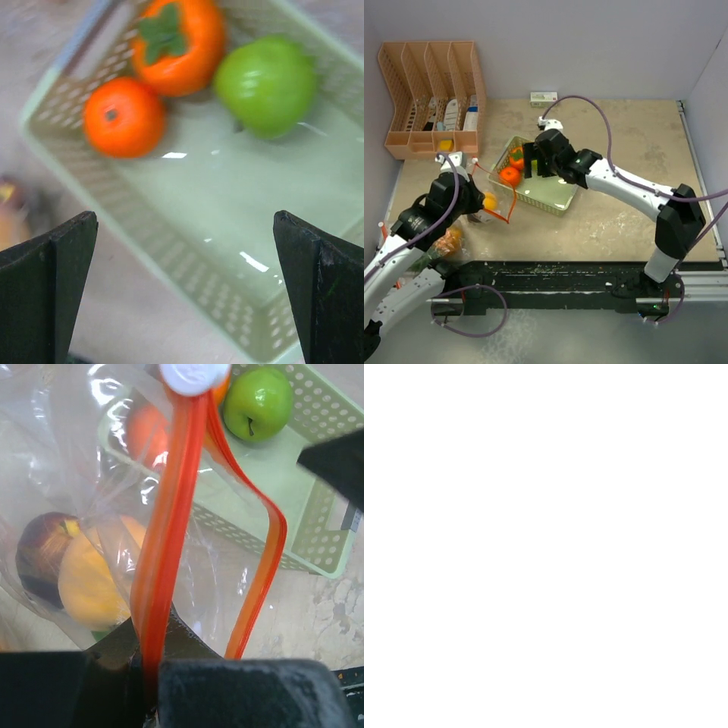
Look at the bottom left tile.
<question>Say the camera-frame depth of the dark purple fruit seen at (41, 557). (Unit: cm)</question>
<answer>26.3 centimeters.</answer>
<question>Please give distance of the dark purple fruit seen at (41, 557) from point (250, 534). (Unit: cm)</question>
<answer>20.5 centimeters.</answer>
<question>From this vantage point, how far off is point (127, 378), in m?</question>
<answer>0.321 meters.</answer>
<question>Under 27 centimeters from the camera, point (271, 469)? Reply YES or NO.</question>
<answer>NO.</answer>
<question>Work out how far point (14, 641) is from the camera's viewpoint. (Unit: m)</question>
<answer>0.281 meters.</answer>
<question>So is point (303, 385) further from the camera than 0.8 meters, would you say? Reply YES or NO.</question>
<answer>NO.</answer>
